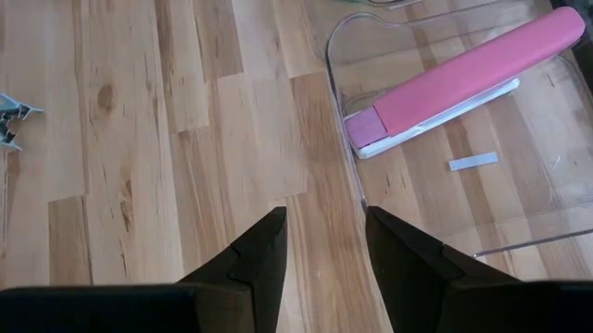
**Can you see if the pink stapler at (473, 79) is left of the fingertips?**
no

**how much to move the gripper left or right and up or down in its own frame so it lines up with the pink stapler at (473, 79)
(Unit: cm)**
11.4 centimetres to the right, 3.9 centimetres up

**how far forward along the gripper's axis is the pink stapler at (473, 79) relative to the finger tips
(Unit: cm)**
around 13.1 centimetres

